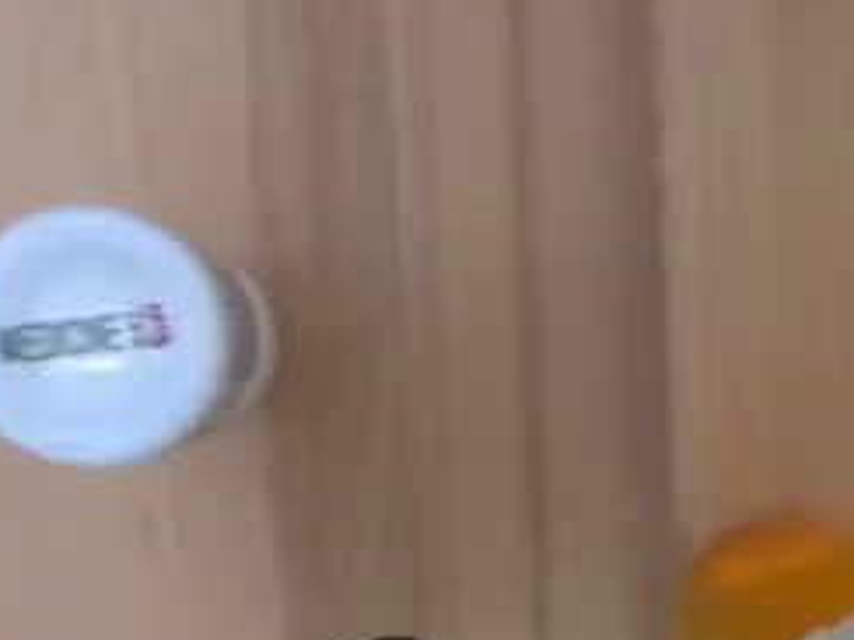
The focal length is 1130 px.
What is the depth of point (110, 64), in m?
0.21
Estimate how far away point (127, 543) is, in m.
0.22
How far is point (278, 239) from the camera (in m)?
0.21
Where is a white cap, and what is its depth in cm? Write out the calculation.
Pixel: (110, 333)
Edge pixels: (49, 460), (163, 232)
Size in the image = sqrt((163 - 49)**2 + (460 - 232)**2) = 255 px
Real size ~ 3.4 cm
Distance from the camera = focal length * real size / size in the image = 1130 * 3.4 / 255 = 15.1 cm
